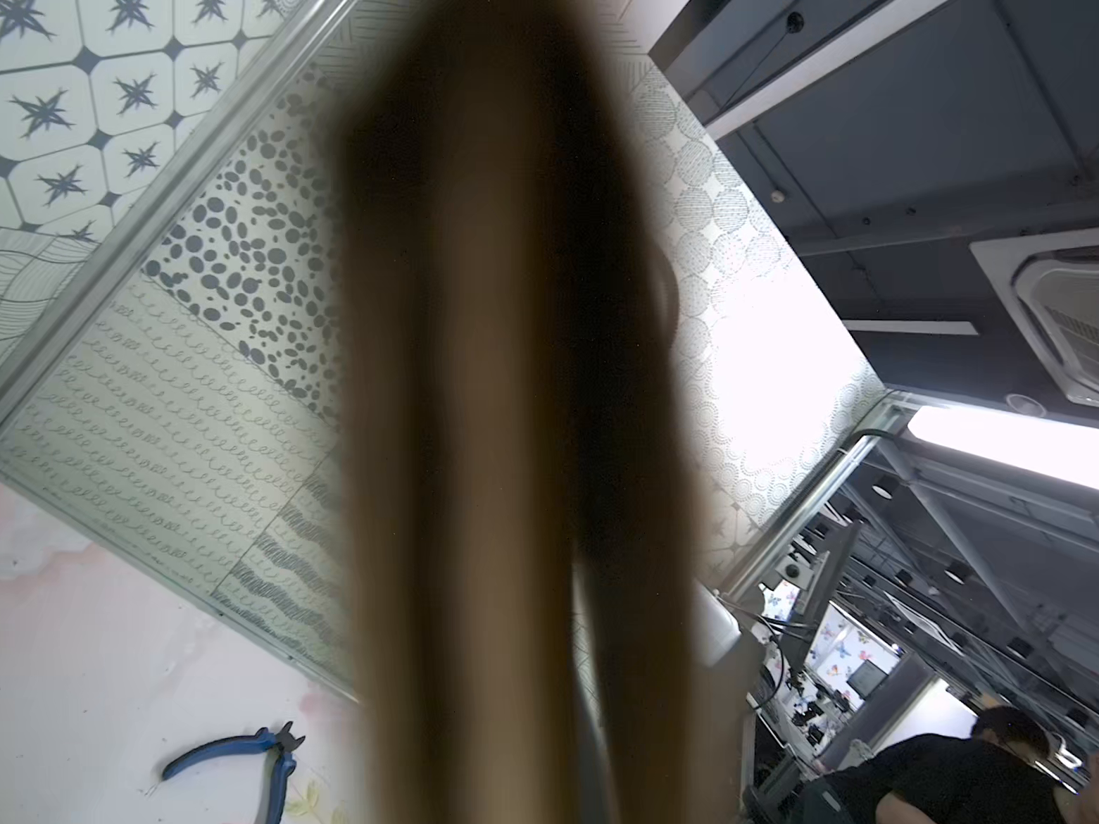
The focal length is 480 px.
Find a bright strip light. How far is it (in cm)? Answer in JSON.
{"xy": [943, 427], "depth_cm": 74.5}
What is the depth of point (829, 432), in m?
0.869
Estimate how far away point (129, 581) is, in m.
0.572
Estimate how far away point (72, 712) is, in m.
0.435
